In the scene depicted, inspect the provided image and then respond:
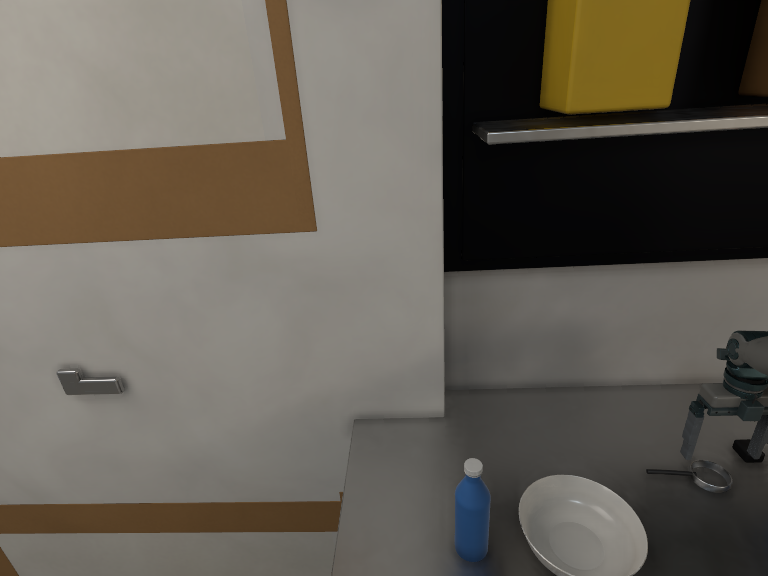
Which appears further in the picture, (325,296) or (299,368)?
(299,368)

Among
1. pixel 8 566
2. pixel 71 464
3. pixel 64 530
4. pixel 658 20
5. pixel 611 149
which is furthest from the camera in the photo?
pixel 8 566

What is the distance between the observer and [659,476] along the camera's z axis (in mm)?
990

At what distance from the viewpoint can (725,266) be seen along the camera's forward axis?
3.645 ft

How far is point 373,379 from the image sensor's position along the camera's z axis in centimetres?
116.1

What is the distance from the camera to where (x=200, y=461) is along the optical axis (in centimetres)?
131.4

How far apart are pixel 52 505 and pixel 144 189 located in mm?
1150

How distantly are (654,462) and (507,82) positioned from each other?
912 mm

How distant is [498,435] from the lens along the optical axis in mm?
1132

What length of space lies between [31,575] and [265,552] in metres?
0.884

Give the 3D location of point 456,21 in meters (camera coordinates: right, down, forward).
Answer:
(0.144, -0.530, 0.884)

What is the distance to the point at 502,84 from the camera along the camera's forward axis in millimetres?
924

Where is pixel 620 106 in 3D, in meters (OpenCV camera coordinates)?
(0.414, -0.318, 0.778)

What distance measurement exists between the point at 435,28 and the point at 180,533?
5.324 ft

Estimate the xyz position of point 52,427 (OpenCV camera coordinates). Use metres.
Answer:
(-0.954, 0.401, 1.279)

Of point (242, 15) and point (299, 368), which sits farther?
point (299, 368)

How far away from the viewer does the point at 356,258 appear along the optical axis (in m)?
1.018

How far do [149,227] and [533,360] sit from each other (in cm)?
104.0

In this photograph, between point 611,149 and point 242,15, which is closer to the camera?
point 242,15

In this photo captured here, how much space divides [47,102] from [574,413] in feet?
4.640

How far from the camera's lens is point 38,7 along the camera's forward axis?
0.828 meters

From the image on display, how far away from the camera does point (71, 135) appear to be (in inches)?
36.44

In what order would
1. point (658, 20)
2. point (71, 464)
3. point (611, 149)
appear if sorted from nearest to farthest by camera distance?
point (658, 20) → point (611, 149) → point (71, 464)
